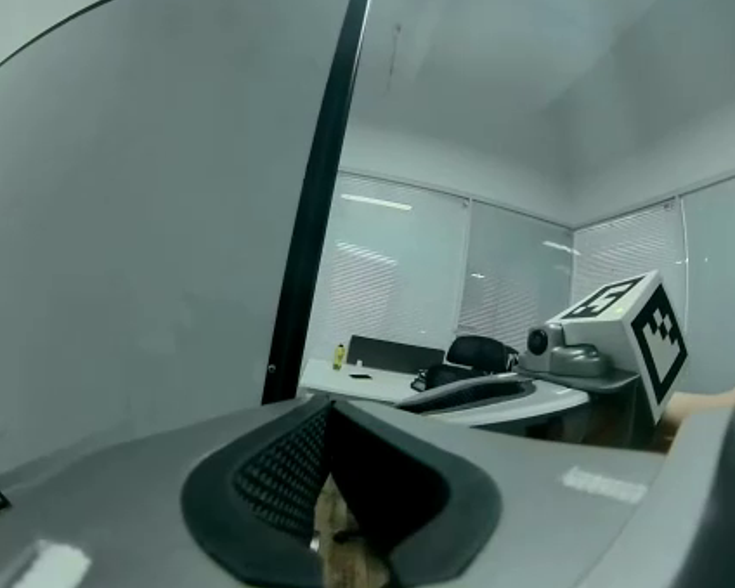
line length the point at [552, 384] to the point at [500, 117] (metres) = 3.19
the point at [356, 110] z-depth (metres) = 2.17
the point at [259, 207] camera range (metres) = 0.21
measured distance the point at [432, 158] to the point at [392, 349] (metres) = 1.76
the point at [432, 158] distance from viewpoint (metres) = 2.26
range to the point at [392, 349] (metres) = 2.14
